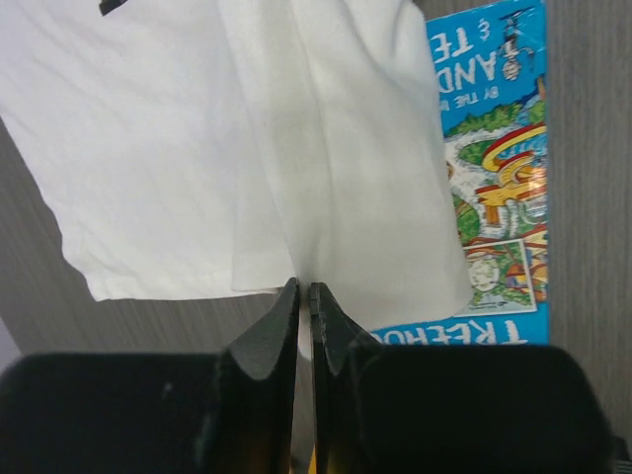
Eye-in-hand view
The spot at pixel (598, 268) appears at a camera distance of 183 millimeters.
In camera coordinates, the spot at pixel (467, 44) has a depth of 150 millimeters.
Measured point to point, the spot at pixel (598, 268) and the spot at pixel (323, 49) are 164 millimeters apart.
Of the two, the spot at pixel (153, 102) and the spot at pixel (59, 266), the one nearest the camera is the spot at pixel (153, 102).
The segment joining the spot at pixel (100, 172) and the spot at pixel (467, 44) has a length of 269 millimeters.
